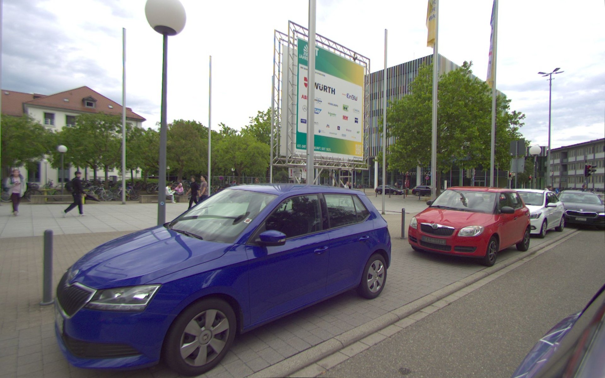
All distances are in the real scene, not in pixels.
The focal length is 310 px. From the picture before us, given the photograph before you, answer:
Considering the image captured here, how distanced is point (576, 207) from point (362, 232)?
971cm

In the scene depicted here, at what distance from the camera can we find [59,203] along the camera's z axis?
17393mm

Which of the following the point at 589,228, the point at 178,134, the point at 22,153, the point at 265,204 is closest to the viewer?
the point at 265,204

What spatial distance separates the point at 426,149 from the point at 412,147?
5.48 ft

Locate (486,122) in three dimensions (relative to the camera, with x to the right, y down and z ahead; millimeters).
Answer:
(14515, -4682, 24111)

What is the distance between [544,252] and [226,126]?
57227 mm

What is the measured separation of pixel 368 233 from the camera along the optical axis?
914 cm

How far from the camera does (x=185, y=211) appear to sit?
3805 mm

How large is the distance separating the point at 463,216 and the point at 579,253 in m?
3.82

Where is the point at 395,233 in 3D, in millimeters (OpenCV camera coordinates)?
(2908, 1377, 9322)

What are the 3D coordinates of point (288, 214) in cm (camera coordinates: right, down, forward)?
(-13, 37, 417)

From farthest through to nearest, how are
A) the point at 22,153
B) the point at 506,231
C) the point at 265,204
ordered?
1. the point at 22,153
2. the point at 506,231
3. the point at 265,204

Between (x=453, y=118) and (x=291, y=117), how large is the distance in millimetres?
21846

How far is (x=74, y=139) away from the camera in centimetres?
2058

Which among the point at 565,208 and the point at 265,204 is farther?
the point at 565,208

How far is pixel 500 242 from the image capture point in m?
6.28

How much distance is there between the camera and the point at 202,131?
221 feet

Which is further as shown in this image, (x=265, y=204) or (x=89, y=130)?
(x=89, y=130)

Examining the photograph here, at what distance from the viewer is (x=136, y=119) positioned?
5250 centimetres

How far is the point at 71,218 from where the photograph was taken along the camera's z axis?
11340 millimetres

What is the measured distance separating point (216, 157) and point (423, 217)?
89.9 ft

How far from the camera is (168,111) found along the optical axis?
4488 mm

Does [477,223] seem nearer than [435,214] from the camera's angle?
Yes
